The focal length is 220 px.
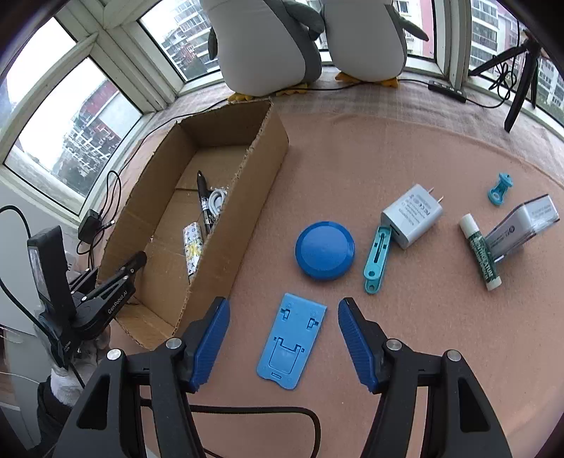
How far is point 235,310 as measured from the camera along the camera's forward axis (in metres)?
0.19

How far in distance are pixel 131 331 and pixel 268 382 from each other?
0.13 metres

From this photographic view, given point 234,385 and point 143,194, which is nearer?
point 234,385

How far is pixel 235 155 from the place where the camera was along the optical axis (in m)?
0.27

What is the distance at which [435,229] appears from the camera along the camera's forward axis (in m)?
0.16

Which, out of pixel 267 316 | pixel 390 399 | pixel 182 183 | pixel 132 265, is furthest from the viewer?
pixel 182 183

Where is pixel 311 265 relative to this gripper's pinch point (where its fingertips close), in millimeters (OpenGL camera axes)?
(21, 20, -45)

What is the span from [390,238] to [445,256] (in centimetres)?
5.7

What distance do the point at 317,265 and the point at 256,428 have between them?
6.36 inches

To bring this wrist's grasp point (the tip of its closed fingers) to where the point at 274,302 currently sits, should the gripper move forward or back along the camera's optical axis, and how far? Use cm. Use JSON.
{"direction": "forward", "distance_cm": 5.6}

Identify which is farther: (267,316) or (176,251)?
(176,251)

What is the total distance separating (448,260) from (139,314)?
0.32 meters

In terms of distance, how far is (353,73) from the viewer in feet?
0.82

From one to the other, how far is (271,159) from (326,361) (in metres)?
0.19

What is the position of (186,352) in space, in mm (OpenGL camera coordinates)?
(-36, -40, -68)

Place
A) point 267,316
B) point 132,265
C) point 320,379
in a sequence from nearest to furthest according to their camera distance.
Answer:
1. point 320,379
2. point 267,316
3. point 132,265

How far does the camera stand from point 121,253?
0.741ft

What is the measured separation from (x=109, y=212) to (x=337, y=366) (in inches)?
19.95

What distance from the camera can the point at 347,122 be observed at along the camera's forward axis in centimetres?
23.8

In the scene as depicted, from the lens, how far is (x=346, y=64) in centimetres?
23.9

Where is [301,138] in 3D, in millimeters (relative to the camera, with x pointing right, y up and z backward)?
(23, 133, -249)

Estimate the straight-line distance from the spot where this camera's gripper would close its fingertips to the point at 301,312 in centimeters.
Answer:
4.5

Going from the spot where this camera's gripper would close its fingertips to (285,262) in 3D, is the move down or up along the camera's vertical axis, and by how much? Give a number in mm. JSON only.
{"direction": "up", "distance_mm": 20}

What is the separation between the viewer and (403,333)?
0.14m

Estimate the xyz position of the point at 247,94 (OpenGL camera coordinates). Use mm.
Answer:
(-64, 266, -315)

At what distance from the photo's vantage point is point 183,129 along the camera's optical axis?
265mm
